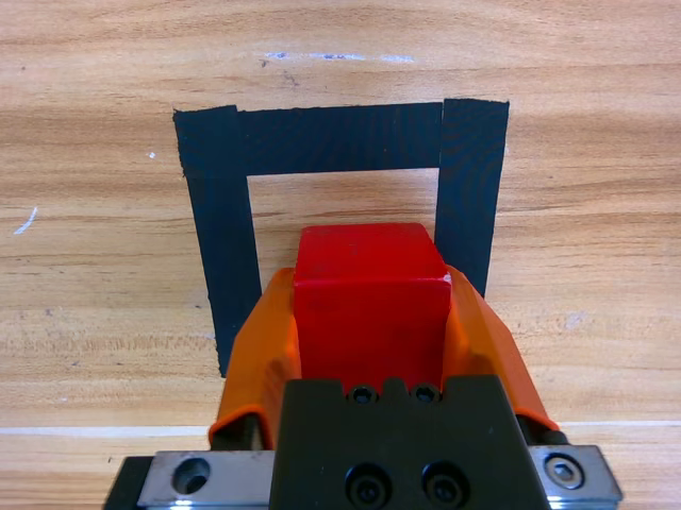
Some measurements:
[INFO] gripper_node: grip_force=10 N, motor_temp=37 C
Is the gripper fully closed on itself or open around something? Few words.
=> Open around a block
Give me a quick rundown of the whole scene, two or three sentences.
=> A gripper is reaching down over a light wood-grain surface with a block between its fingers. Dark tape on the surface marks out a square-cornered outline around the area ahead of the gripper. There are a few small scuffs and pale marks on the surface.
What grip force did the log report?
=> The log reported a grip force of 10 N.
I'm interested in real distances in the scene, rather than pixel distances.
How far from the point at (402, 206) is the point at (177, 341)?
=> 10.1 cm
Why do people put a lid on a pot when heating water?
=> A lid traps heat and steam, so the water boils faster and uses less energy.
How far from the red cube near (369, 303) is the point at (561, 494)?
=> 5.7 cm
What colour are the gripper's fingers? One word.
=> Orange
